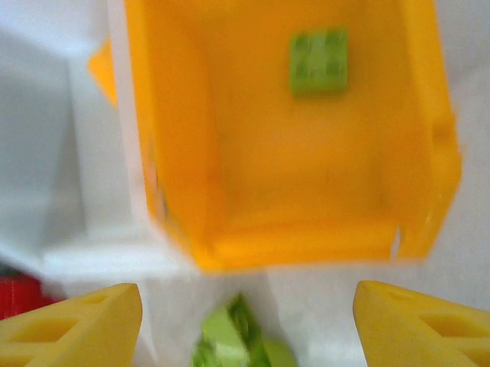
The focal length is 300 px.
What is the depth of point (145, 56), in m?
0.132
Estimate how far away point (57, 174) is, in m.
0.220
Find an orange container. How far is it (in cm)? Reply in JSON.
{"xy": [184, 138], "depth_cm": 15.7}
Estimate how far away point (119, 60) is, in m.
0.137
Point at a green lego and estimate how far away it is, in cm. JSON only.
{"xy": [318, 62], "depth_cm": 16.5}
